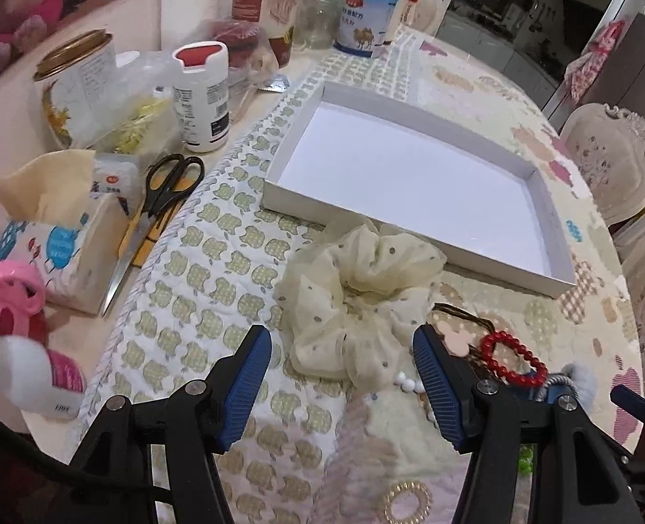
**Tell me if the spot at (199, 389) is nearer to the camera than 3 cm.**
no

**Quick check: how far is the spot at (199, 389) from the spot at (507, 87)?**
They're about 97.3 cm apart.

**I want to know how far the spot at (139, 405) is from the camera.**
Approximately 6.9 cm.

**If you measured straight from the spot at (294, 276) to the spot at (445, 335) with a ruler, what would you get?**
Roughly 12.1 cm.

